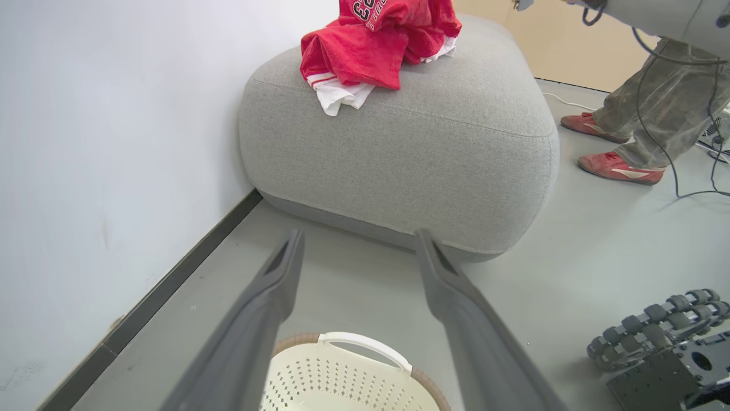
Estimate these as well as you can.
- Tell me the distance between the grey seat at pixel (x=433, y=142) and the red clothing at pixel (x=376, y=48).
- 0.157 m
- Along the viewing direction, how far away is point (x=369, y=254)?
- 0.610 m
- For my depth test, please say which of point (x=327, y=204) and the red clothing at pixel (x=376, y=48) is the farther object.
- Point (x=327, y=204)
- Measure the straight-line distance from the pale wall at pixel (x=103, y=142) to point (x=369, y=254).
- 0.473 m
